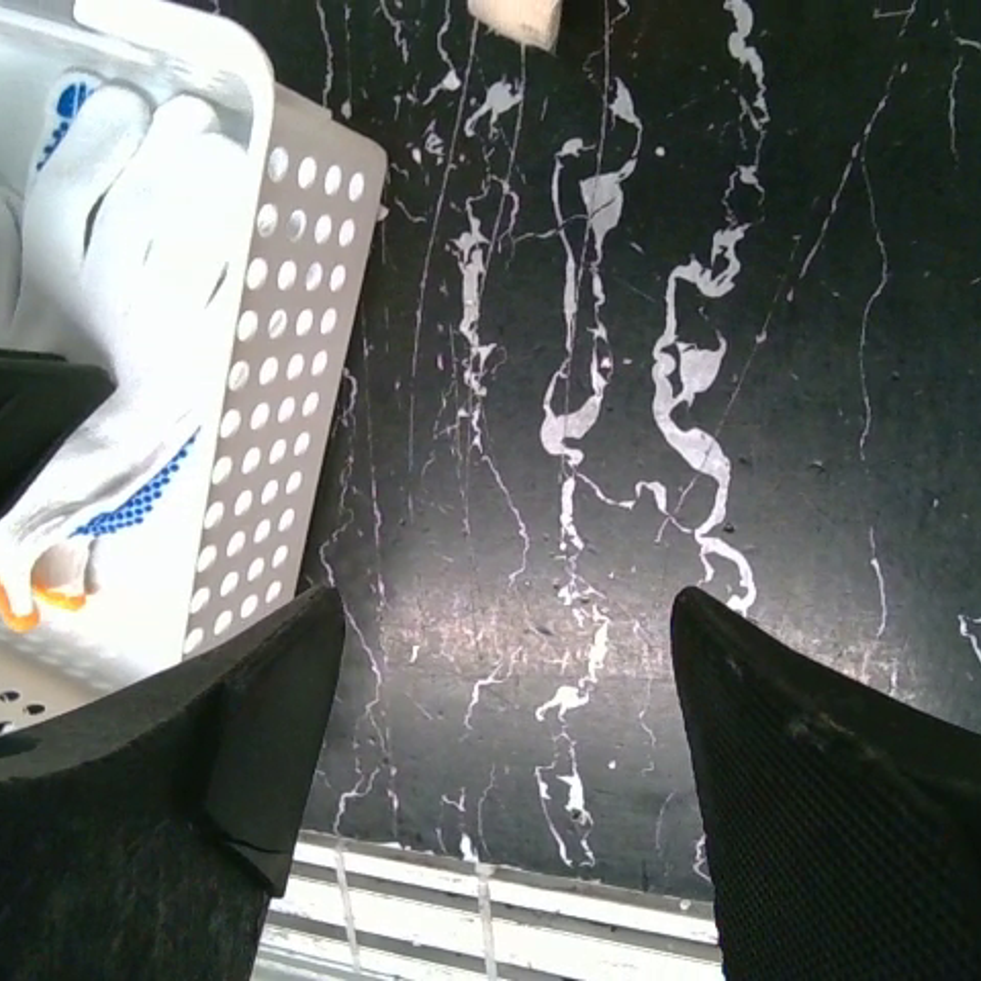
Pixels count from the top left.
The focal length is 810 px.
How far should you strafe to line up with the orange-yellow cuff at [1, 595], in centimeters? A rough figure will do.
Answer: left 22 cm
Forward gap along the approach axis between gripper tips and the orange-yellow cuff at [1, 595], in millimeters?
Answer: 111 mm
